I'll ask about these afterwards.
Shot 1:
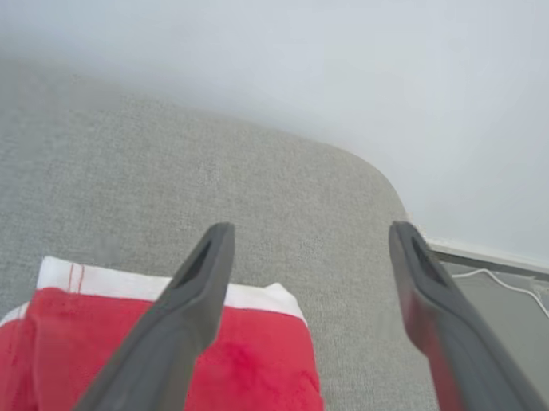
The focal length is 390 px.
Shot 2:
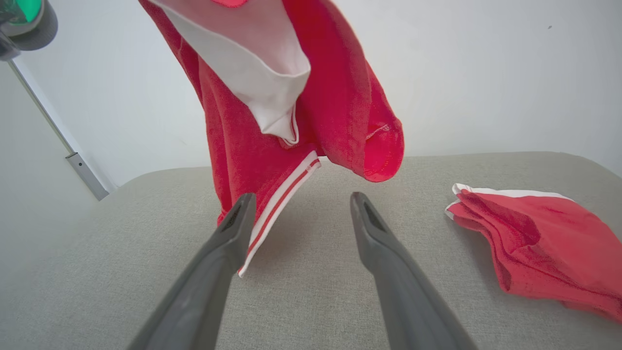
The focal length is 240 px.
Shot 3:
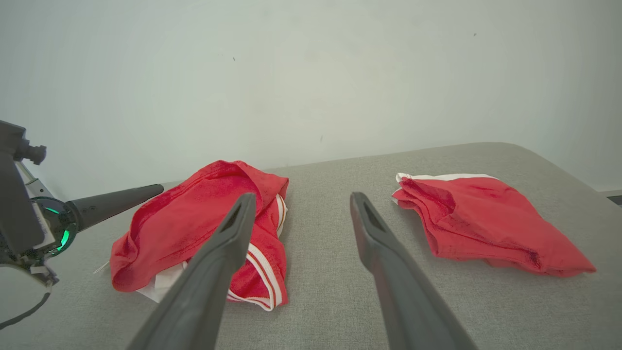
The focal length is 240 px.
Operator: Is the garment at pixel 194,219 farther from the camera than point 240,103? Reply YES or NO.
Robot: NO
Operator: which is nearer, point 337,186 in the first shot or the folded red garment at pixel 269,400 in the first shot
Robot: Checking point 337,186 in the first shot against the folded red garment at pixel 269,400 in the first shot, the one with less depth is the folded red garment at pixel 269,400 in the first shot.
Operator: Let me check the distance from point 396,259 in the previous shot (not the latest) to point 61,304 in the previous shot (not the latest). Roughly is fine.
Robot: Taking depth into account, point 396,259 in the previous shot (not the latest) and point 61,304 in the previous shot (not the latest) are 18 inches apart.
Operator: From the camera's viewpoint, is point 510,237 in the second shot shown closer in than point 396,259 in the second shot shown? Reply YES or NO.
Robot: NO
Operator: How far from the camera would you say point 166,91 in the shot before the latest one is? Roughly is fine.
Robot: From the look of it, point 166,91 in the shot before the latest one is 27 inches from the camera.
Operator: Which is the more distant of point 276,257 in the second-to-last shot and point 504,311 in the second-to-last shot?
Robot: Of the pair point 276,257 in the second-to-last shot and point 504,311 in the second-to-last shot, the one farther out is point 276,257 in the second-to-last shot.
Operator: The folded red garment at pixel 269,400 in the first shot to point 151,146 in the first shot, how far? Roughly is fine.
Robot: The vector from the folded red garment at pixel 269,400 in the first shot to point 151,146 in the first shot has a length of 8 inches.
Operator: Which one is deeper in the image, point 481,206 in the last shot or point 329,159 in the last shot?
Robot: Between point 481,206 in the last shot and point 329,159 in the last shot, the one that lies farther from the camera is point 329,159 in the last shot.
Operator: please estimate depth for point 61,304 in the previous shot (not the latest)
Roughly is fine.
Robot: The distance from the camera to point 61,304 in the previous shot (not the latest) comes out to 12 inches.
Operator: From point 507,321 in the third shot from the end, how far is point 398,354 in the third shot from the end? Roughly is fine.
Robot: The vector from point 507,321 in the third shot from the end to point 398,354 in the third shot from the end has a length of 31 inches.
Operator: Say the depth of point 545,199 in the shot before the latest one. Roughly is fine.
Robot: From the look of it, point 545,199 in the shot before the latest one is 11 inches from the camera.
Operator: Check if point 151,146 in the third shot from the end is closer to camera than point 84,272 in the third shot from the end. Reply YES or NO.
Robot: NO
